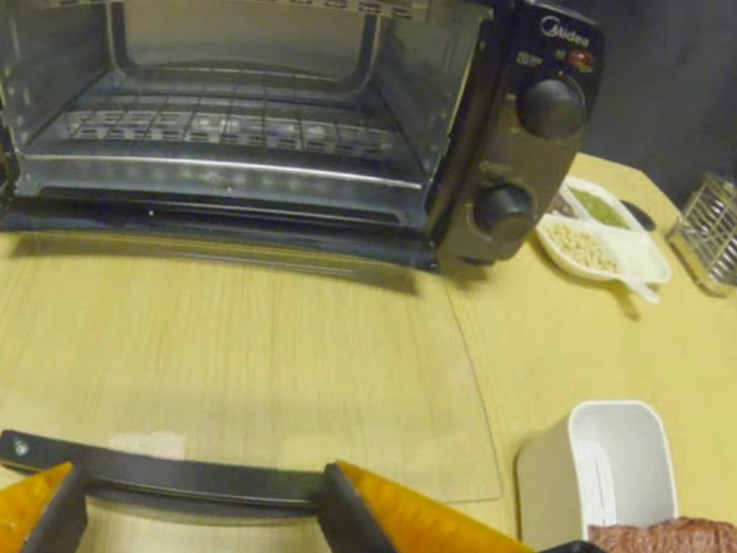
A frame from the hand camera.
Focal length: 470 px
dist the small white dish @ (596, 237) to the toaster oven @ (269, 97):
31.1 centimetres
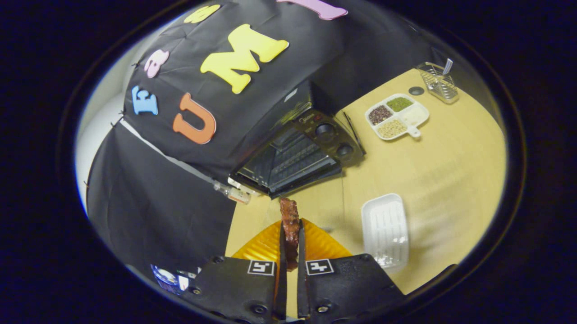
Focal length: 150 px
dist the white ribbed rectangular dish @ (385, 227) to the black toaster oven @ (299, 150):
35.9 centimetres
